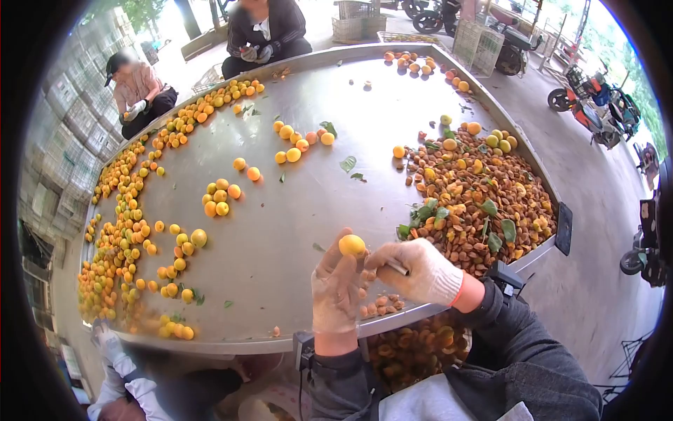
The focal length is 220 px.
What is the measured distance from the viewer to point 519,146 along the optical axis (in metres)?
0.599

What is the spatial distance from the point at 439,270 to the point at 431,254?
2.4 cm

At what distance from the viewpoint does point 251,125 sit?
0.680 meters

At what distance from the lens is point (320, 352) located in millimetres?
269

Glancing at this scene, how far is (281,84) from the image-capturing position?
78.5cm

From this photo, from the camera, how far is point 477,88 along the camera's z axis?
68.7 centimetres

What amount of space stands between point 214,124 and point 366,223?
2.415 feet

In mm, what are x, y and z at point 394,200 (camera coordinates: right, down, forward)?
(118, -29, 525)

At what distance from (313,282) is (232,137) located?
0.638 metres

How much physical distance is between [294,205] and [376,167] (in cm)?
24.1

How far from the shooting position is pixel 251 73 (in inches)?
30.84

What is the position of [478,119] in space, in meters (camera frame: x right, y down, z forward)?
(0.504, -0.353, 0.652)

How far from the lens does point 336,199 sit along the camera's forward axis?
0.544 m

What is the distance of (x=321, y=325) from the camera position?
0.871 feet

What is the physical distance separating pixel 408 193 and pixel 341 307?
1.185 feet

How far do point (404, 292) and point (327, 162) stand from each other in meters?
0.433

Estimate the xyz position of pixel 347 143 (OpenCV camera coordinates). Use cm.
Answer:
(0.3, -20.0, 60.6)

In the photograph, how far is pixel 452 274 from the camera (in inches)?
9.61
